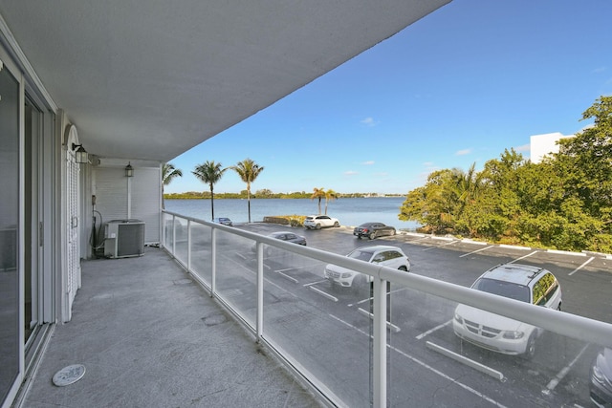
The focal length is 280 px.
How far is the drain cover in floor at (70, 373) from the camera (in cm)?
192.1
